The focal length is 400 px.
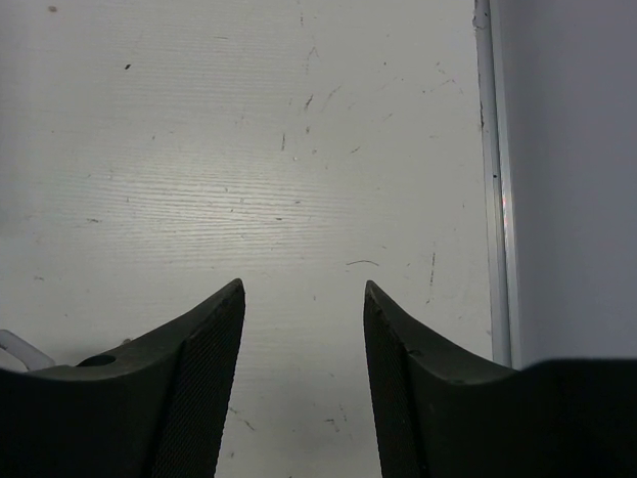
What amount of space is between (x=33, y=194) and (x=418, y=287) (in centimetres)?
33.3

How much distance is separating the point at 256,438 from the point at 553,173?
344 mm

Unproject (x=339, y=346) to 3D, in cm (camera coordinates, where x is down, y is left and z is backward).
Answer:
(9.1, -1.8, -33.9)

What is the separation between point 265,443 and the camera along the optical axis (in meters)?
0.323

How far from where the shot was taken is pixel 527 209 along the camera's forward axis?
1.241ft

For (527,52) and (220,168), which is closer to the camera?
(220,168)

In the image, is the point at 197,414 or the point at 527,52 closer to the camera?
the point at 197,414

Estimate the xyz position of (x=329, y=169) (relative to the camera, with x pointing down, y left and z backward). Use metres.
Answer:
(-0.062, -0.010, -0.357)

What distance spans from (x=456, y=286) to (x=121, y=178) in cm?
30.5

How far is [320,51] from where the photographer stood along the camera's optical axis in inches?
14.55

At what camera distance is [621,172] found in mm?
294

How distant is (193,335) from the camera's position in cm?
9.3

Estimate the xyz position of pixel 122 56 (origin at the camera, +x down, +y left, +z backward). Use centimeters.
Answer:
(-15.8, 17.1, -34.8)

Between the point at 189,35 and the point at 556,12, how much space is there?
0.329 m

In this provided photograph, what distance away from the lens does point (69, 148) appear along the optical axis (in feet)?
1.096

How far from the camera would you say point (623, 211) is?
0.292 meters

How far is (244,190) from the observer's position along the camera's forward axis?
1.137 ft

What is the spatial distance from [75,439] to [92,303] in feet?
1.012

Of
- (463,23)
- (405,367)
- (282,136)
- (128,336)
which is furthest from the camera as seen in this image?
(463,23)

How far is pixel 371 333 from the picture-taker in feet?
0.399

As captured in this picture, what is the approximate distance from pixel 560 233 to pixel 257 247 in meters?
0.265

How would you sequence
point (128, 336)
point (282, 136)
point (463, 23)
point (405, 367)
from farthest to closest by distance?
point (463, 23)
point (282, 136)
point (128, 336)
point (405, 367)

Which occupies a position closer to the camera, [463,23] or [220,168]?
[220,168]
